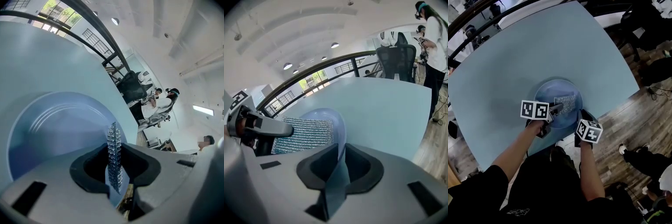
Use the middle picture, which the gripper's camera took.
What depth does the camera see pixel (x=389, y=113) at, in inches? 6.2 inches or so.
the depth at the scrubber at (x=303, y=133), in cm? Close to 13.9 centimetres.
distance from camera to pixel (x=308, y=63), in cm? Around 503.4 centimetres.
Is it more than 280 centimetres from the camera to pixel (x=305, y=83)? yes
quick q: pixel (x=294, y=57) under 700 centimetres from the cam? yes
